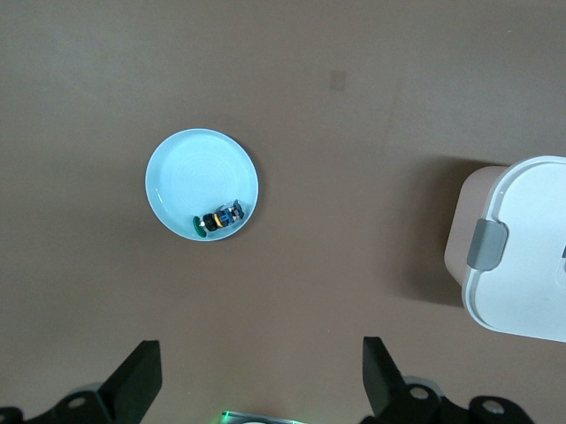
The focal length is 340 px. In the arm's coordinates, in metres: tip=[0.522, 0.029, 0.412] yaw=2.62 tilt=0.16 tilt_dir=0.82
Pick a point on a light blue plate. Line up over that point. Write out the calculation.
Light blue plate: pixel (199, 171)
Going straight down, the gripper lands at: (288, 192)
Gap right in the image: about -0.148 m
Gap up in the image: about 0.036 m
Image right, in the arm's axes = (cos(yaw), sin(yaw)) = (cos(2.62), sin(2.62)) = (-0.867, 0.498)
Image up, in the arm's axes = (-sin(yaw), cos(yaw)) = (-0.498, -0.867)
Move = gap right * image right + gap up * image up = -0.148 * (-0.867, 0.498) + 0.036 * (-0.498, -0.867) = (0.110, -0.105) m
Target = tip + move = (0.522, 0.029) + (0.110, -0.105) = (0.632, -0.076) m
Length of the move = sqrt(0.110^2 + (-0.105)^2) = 0.152 m
Already lined up (within 0.02 m)? 0.152 >= 0.02, so no
